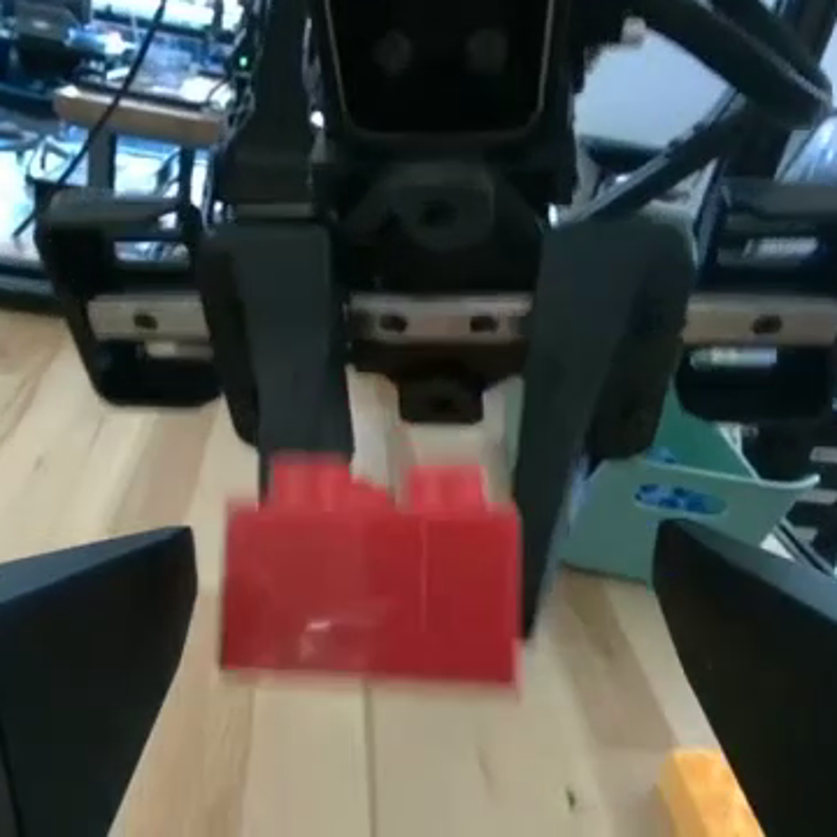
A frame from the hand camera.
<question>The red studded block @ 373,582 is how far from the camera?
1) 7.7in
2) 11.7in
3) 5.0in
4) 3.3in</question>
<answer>4)</answer>
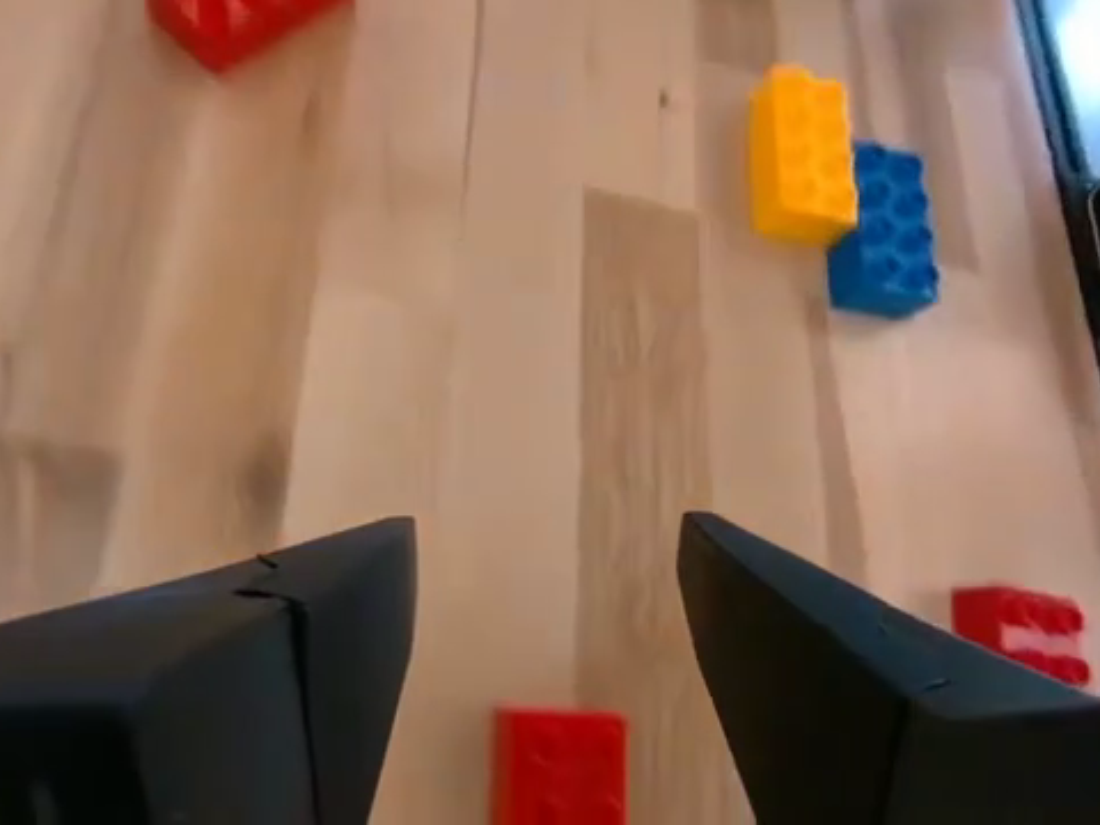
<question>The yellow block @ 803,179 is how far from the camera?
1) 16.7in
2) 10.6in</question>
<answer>2)</answer>
